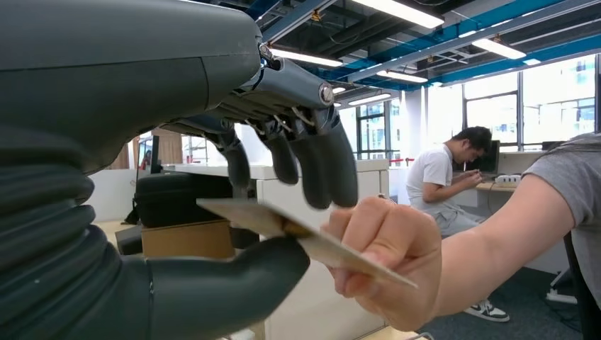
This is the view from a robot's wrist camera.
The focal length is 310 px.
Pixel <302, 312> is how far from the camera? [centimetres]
It's about 39.6 centimetres away.
